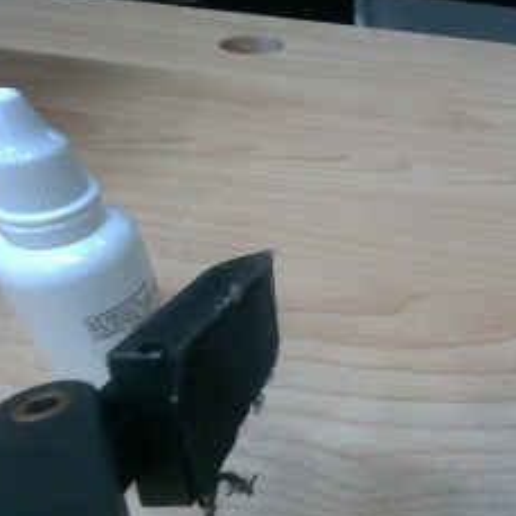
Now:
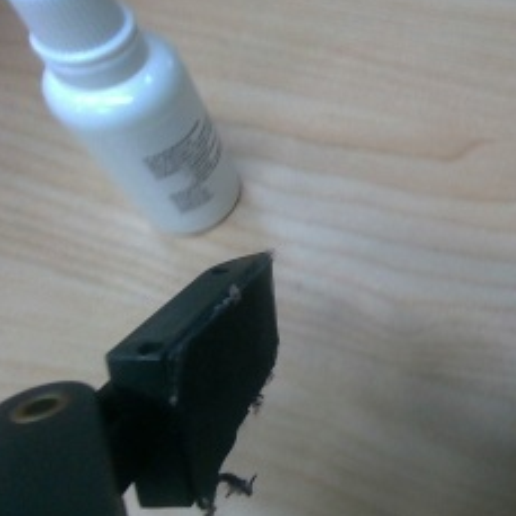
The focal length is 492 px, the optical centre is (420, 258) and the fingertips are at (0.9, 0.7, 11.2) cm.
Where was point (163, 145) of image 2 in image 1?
[107, 305]
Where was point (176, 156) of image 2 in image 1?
[120, 316]
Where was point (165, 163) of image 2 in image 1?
[107, 323]
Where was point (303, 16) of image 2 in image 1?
[242, 204]
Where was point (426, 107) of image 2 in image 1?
[363, 270]
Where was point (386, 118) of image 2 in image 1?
[326, 282]
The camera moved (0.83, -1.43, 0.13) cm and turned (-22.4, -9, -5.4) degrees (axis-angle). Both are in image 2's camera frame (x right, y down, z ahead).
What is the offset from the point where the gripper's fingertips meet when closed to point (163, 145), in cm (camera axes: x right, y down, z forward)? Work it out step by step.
Same point in image 1: (107, 305)
Lens distortion: small
With the camera's turn undone = (107, 305) rotated by (22.4, 9, 5.4) degrees = (201, 86)
Parallax in y = 86 - 145 = -59 px
Pixels from centre = 86 - 258 = -172 px
Depth = (focal length × move down - pixels from centre × move ahead) / parallax = (492 × (-1.43) - (-172) × 0.13) / (-59) = (-703.56 - (-22.36)) / (-59) = -681.2 / (-59) = 11.5 cm
Right of the camera = (x - centre x) × depth / focal length = (163 - 420) × 11.5 / 492 = -6.0 cm
Down from the camera = (y - centre y) × depth / focal length = (145 - 258) × 11.5 / 492 = -2.6 cm
Offset = (right, down, depth) - fingertips = (-6.0, -2.6, 11.5) - (0.9, 0.7, 11.2) = (-6.9, -3.3, 0.3) cm
Between the fingers? no
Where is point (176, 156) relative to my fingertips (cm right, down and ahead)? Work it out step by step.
Same point in image 1: (120, 316)
Lens distortion: small
With the camera's turn undone = (120, 316) rotated by (22.4, 9, 5.4) degrees = (213, 98)
Parallax in y = 98 - 156 = -58 px
Pixels from centre = 98 - 258 = -160 px
Depth = (focal length × move down - pixels from centre × move ahead) / parallax = (492 × (-1.43) - (-160) × 0.13) / (-58) = (-703.56 - (-20.8)) / (-58) = -682.76 / (-58) = 11.8 cm
Right of the camera = (x - centre x) × depth / focal length = (176 - 420) × 11.8 / 492 = -5.9 cm
Down from the camera = (y - centre y) × depth / focal length = (156 - 258) × 11.8 / 492 = -2.4 cm
Offset = (right, down, depth) - fingertips = (-5.9, -2.4, 11.8) - (0.9, 0.7, 11.2) = (-6.8, -3.1, 0.6) cm
Between the fingers? no
